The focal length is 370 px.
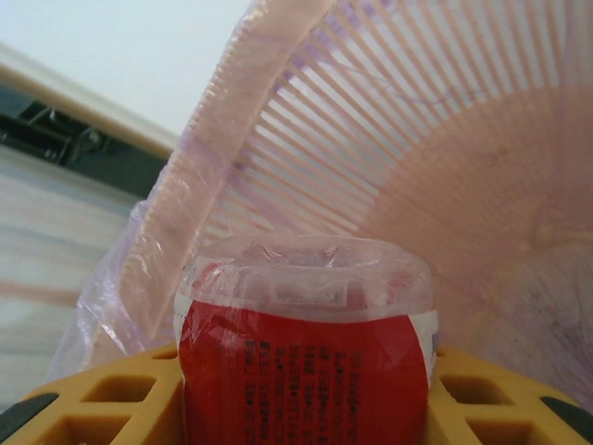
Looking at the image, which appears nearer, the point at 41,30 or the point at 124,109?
the point at 41,30

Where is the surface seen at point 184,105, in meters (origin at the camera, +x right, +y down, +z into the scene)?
(-0.164, -0.172, 0.546)

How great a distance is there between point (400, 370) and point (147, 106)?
609mm

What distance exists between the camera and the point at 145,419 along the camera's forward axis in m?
0.056

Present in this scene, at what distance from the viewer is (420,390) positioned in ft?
0.205

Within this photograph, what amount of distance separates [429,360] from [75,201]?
3.016 ft

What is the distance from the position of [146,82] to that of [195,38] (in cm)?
14.7

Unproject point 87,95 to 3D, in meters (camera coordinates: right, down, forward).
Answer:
(-0.330, -0.198, 0.578)

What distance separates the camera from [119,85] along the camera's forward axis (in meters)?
0.526

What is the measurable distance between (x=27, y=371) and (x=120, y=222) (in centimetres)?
36.3

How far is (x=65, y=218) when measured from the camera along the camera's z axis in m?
0.807

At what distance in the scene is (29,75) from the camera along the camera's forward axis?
547 millimetres

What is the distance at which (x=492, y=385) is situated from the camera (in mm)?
67

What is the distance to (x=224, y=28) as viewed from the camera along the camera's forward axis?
1.206 ft

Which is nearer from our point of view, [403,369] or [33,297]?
[403,369]

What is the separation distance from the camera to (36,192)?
30.23 inches

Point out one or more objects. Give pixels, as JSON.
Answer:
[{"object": "red-labelled bottle", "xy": [306, 357]}]

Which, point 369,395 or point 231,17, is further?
point 231,17
